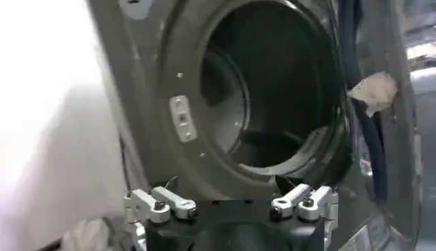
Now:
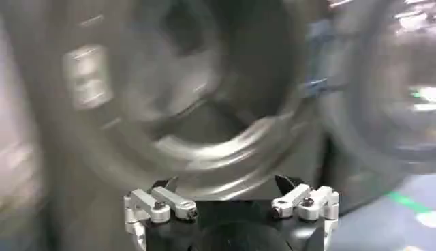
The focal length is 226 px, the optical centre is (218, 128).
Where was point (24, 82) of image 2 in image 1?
[140, 135]
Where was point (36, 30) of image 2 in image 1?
[149, 92]
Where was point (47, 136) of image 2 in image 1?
[158, 178]
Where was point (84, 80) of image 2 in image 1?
[182, 122]
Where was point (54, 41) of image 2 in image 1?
[161, 97]
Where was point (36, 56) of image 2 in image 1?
[150, 112]
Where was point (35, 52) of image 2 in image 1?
[149, 108]
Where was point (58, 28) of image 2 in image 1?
[163, 87]
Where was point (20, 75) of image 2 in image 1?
[137, 130]
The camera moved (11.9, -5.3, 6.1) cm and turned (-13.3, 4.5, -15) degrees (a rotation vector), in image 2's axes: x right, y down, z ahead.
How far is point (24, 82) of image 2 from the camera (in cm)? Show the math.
Same point in image 1: (140, 135)
Lens distortion: small
Without the rotation = (140, 135) rotated by (13.3, -4.5, 15) degrees = (125, 57)
Parallax in x = 125 - 24 = 101 px
Pixels from centre = 125 - 218 = -93 px
Depth = (focal length · move right - pixels from centre · move ahead) / parallax = (226 · 11.9 - (-93) · 6.1) / 101 = (2689.4 - (-567.3)) / 101 = 3256.7 / 101 = 32.2 cm
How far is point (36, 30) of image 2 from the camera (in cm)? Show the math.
Same point in image 1: (149, 92)
Lens distortion: small
Without the rotation = (149, 92) rotated by (13.3, -4.5, 15) degrees = (143, 12)
Parallax in x = 143 - 36 = 107 px
Pixels from centre = 143 - 218 = -75 px
Depth = (focal length · move right - pixels from centre · move ahead) / parallax = (226 · 11.9 - (-75) · 6.1) / 107 = (2689.4 - (-457.5)) / 107 = 3146.9 / 107 = 29.4 cm
